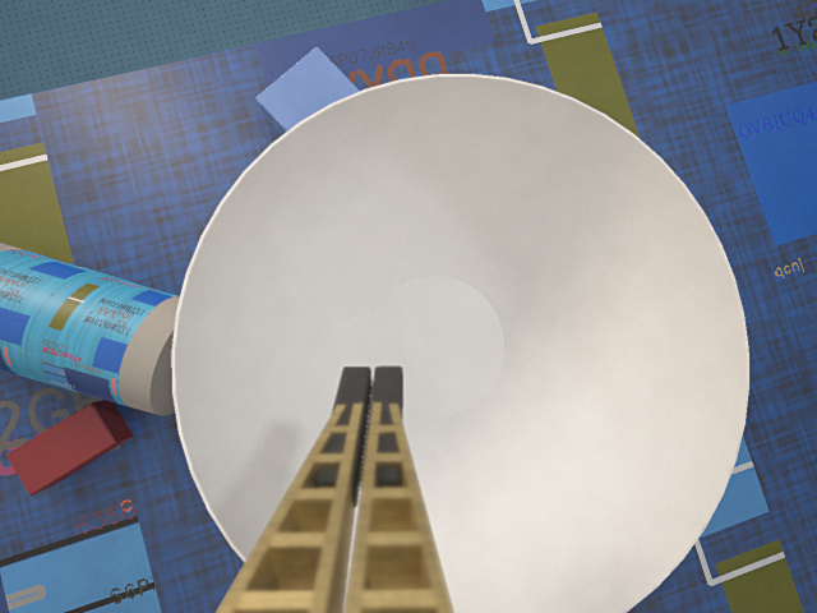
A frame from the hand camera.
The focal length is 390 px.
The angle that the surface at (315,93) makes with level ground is 0 deg.
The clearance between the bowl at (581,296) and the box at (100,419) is 10.3 centimetres.
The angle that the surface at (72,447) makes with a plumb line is 90 deg.
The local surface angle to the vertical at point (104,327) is 74 deg.
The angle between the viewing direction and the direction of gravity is 6 deg.
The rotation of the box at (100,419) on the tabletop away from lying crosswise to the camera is 33 deg.
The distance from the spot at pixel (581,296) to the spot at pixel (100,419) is 28.0 centimetres.
